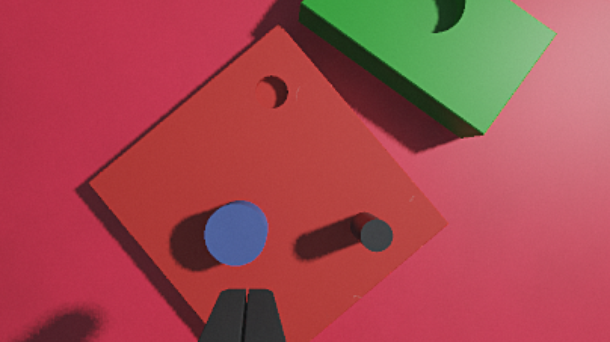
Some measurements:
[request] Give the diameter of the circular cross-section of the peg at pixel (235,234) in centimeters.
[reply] about 2.2 cm
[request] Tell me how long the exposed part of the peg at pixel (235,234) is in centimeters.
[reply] about 1.6 cm
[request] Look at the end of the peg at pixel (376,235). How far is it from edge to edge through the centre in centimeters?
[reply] about 1.1 cm
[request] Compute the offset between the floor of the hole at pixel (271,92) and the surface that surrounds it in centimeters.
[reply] about 0.5 cm
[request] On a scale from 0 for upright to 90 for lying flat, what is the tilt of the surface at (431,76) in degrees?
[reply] about 90°
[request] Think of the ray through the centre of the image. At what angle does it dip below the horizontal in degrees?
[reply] about 87°
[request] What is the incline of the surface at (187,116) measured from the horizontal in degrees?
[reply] about 0°
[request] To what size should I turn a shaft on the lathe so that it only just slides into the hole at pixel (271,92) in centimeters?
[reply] about 1.3 cm
